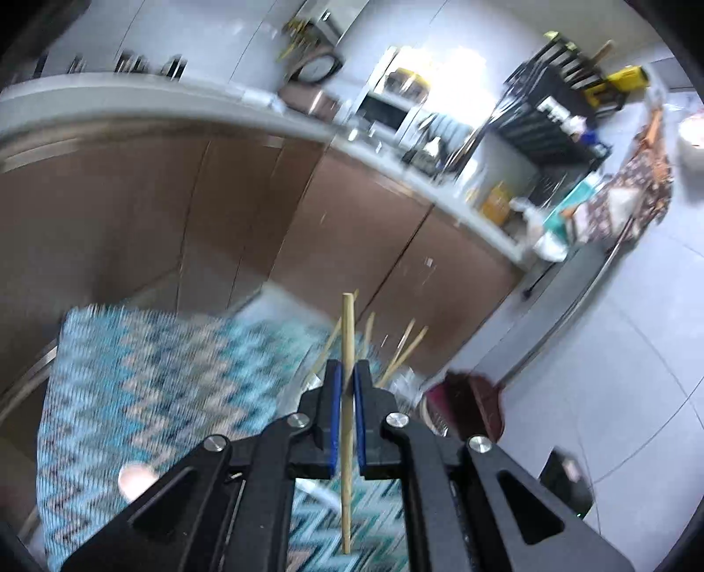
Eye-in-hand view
The depth of point (x=163, y=385) is 11.2 inches.
The depth of point (x=470, y=188) is 48.4 inches.
The depth of point (x=432, y=309) is 41.6 inches.
The depth of point (x=383, y=521) is 10.8 inches.
The depth of point (x=377, y=326) is 45.6 inches.
The depth of point (x=412, y=138) is 47.5 inches.
Relative to the camera, point (x=229, y=326) sits at a depth of 16.4 inches.
